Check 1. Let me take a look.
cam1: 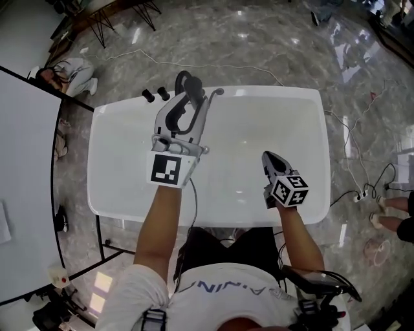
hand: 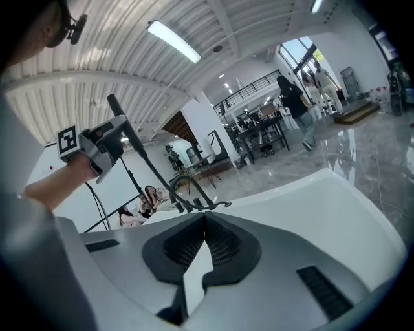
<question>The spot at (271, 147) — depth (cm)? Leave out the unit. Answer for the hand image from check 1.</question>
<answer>228</answer>
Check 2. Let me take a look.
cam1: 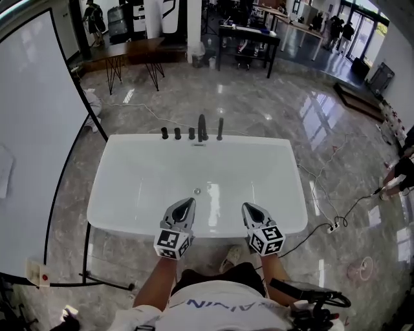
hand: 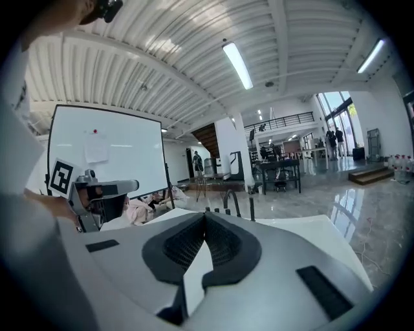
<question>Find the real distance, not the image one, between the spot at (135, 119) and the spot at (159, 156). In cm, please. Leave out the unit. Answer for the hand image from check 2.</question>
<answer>53</answer>
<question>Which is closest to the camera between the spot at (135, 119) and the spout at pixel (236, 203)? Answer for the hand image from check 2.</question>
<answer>spout at pixel (236, 203)</answer>
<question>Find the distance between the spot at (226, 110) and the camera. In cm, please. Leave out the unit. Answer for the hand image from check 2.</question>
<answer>317</answer>
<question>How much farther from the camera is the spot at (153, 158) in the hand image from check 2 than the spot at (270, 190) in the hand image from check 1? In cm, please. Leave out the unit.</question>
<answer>63</answer>
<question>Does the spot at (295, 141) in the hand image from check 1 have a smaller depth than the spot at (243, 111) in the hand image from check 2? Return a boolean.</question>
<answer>true</answer>
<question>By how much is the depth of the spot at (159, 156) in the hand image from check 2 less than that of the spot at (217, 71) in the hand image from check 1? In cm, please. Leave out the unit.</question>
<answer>100</answer>
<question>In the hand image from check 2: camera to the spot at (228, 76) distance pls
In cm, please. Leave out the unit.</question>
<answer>175</answer>
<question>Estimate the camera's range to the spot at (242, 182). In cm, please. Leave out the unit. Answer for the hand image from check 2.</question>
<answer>315</answer>
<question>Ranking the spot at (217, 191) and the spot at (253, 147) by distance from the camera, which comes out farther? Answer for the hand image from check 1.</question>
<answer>spot at (253, 147)</answer>
